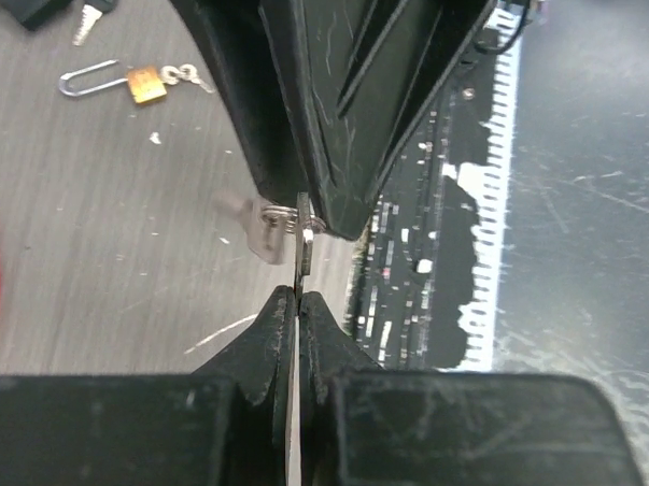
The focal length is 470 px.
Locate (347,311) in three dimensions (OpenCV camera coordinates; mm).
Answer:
(19, 60, 412)

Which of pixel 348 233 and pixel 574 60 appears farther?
pixel 574 60

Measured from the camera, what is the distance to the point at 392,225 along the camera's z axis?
16.97 inches

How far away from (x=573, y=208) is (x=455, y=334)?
181 millimetres

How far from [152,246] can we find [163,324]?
2.54 inches

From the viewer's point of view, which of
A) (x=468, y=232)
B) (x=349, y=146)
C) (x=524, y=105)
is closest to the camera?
(x=349, y=146)

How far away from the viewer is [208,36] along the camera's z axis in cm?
13.8

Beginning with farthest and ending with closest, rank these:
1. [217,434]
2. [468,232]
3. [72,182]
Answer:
[468,232], [72,182], [217,434]

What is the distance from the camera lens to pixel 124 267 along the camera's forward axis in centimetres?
37.2

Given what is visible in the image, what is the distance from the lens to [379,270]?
0.422m

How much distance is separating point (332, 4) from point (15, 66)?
0.379 meters

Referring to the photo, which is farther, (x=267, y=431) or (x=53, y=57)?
(x=53, y=57)

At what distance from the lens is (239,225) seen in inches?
15.68

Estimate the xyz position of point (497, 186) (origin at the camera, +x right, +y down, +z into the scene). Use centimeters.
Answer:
(16.7, -5.5, 45.9)

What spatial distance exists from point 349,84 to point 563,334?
0.417 meters

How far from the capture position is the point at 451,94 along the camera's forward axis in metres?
0.461

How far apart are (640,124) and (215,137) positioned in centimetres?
44.4

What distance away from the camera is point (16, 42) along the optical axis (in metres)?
0.376

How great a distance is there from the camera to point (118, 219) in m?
0.376

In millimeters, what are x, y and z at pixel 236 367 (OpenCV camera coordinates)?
(-16, 22, 83)

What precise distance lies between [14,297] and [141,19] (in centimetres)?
26.0

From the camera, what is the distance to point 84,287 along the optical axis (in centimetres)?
36.3
